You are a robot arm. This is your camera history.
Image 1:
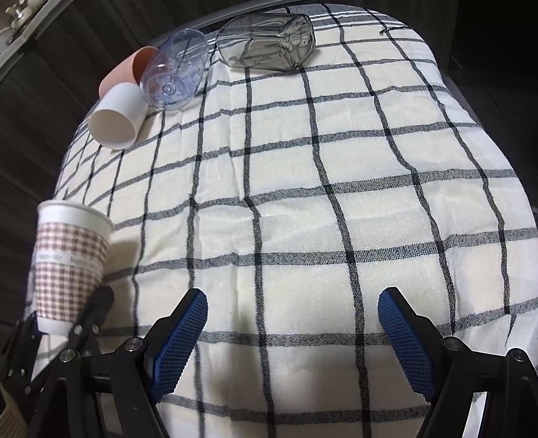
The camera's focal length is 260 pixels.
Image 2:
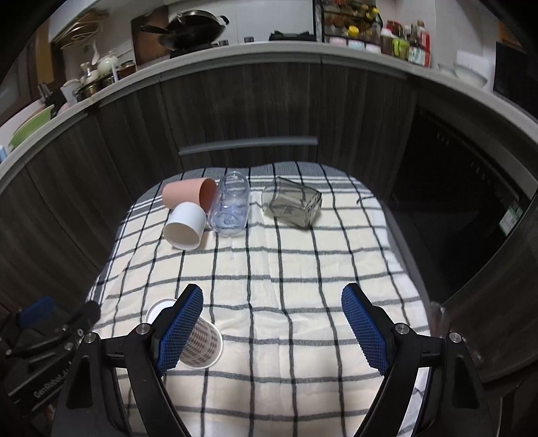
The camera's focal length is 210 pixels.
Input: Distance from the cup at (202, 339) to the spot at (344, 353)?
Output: ~178 millimeters
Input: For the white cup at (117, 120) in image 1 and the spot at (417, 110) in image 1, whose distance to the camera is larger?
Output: The white cup at (117, 120) in image 1
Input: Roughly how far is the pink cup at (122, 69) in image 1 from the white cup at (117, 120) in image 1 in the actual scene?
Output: ~96 millimeters
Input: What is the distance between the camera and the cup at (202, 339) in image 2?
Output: ~196 millimeters
